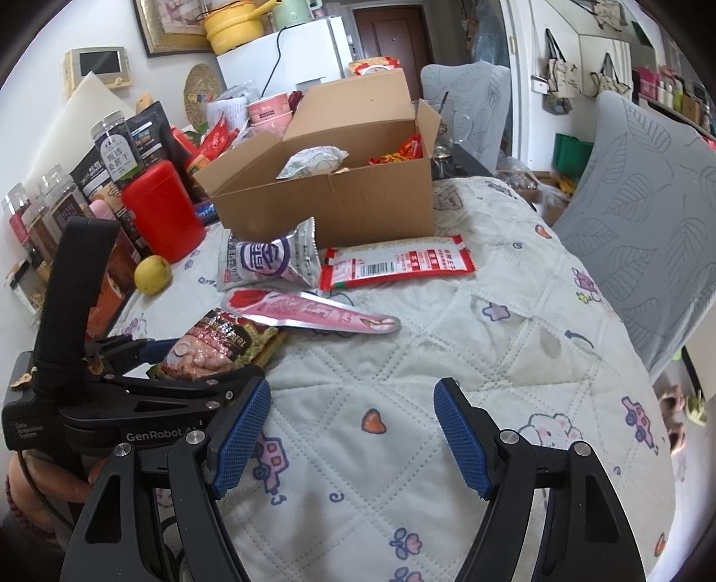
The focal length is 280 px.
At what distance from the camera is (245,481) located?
0.471 feet

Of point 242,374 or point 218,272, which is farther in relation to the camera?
point 218,272

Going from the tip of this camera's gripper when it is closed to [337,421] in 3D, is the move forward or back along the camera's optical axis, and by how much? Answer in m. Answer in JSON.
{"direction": "forward", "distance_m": 0.030}

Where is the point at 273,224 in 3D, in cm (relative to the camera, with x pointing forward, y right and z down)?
(27.0, -8.2, -8.4)

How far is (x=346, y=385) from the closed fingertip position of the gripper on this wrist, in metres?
0.042

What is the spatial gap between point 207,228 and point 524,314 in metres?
0.473

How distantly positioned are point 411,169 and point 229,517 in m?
0.296

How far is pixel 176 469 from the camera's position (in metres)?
0.056

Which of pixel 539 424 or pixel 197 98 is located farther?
pixel 197 98

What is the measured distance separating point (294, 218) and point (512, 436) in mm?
254

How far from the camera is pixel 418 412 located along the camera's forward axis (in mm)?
146

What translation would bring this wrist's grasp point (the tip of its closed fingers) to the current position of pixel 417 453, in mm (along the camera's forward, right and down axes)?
(2, 34, 43)

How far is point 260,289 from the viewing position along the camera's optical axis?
0.259 metres

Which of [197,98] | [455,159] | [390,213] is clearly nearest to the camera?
[390,213]

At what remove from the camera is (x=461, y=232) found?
25.9 cm

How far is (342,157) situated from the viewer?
14.67 inches

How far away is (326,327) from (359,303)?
4.1cm

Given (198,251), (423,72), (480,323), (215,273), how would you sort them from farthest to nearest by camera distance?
(423,72) > (198,251) > (215,273) > (480,323)

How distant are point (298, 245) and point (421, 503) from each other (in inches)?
8.81

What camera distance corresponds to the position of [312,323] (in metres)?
0.201

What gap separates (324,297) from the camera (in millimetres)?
239

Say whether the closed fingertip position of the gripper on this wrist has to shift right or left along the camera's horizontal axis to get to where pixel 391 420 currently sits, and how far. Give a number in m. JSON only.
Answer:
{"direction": "right", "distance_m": 0.021}

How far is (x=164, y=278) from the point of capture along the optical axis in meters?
0.315

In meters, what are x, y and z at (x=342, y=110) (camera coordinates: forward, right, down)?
(0.402, -0.018, -0.347)

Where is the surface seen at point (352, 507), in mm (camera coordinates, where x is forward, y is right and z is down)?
(125, 0, 113)

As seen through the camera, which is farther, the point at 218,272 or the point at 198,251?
the point at 198,251

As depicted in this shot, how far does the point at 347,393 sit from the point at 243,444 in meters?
0.091
